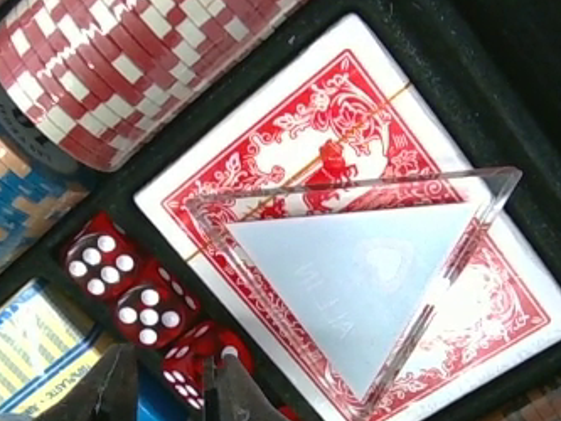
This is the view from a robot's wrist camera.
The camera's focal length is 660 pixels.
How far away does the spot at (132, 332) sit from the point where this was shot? 16.3 cm.
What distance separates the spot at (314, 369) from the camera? 16.5 cm.
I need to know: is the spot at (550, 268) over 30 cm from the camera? No.
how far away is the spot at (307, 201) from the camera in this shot 15.3 cm.
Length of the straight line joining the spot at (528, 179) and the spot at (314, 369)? 6.6 cm.
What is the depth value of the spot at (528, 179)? 14.6 cm.
